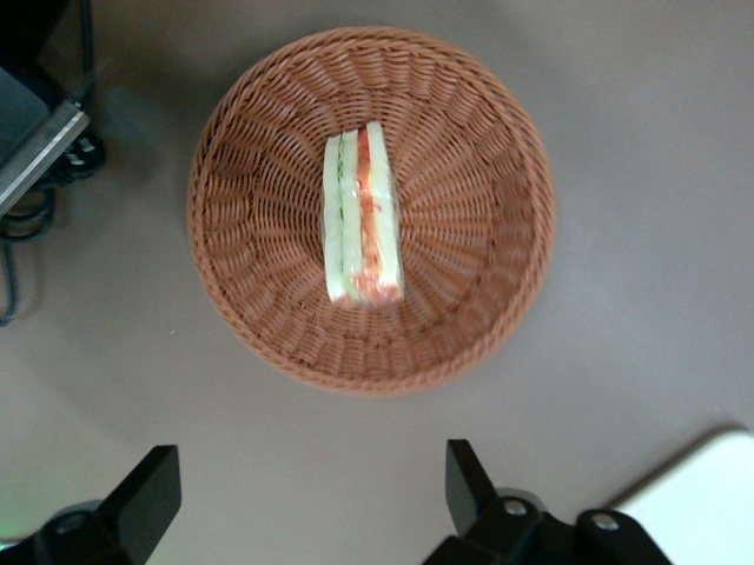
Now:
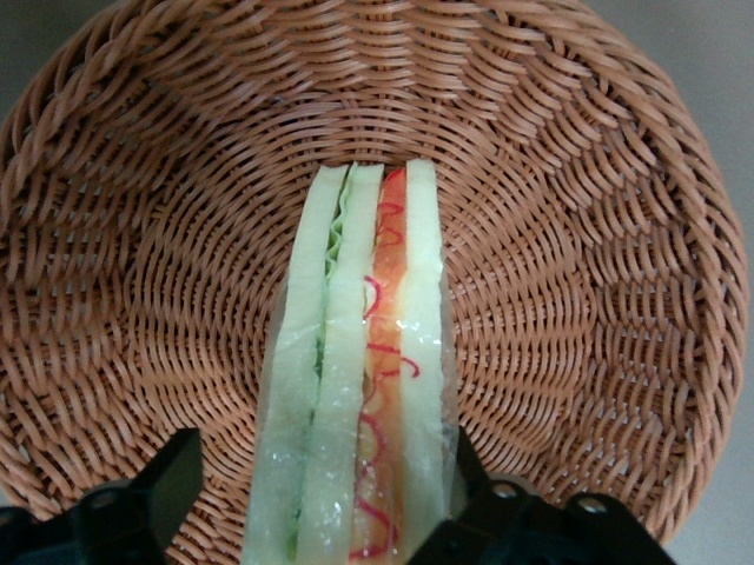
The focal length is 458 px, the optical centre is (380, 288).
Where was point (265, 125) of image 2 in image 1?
[298, 125]
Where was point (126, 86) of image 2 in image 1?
[237, 125]
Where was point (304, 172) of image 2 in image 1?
[321, 142]
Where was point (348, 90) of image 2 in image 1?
[333, 96]
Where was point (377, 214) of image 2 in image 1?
[357, 153]
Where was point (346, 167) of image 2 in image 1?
[340, 135]
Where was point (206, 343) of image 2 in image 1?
[295, 242]
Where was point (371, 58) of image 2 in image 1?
[339, 79]
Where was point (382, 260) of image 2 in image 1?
[360, 170]
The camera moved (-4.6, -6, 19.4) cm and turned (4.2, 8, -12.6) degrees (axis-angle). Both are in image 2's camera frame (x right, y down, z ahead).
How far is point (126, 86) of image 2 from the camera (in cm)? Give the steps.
Same point in image 1: (237, 125)
Lens distortion: small
Corrected for the turn = (237, 125) rotated by (-4.2, -8, 12.6) degrees = (206, 120)
Disparity in x = 206 − 126 = 80 px
Pixels from centre = 206 − 380 = -174 px
Depth = (focal length × move right − pixels from centre × move ahead) ÷ disparity = (458 × (-4.6) − (-174) × 19.4) ÷ 80 = (-2106.8 − (-3375.6)) ÷ 80 = 1268.8 ÷ 80 = 15.9 cm
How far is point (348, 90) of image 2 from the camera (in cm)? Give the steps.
Same point in image 1: (333, 96)
Lens distortion: small
Corrected for the turn = (333, 96) rotated by (-4.2, -8, 12.6) degrees = (309, 119)
Disparity in x = 309 − 348 = -39 px
Pixels from centre = 309 − 380 = -71 px
Depth = (focal length × move right − pixels from centre × move ahead) ÷ disparity = (458 × (-4.6) − (-71) × 19.4) ÷ (-39) = (-2106.8 − (-1377.4)) ÷ (-39) = -729.4 ÷ (-39) = 18.7 cm
